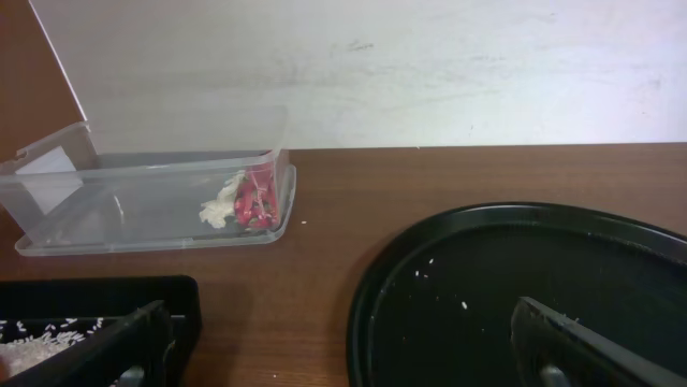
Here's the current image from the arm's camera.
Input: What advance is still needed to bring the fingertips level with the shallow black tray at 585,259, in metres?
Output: roughly 0.213 metres
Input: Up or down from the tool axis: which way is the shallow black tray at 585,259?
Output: down
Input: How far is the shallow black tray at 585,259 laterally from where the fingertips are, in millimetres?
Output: right 242 millimetres
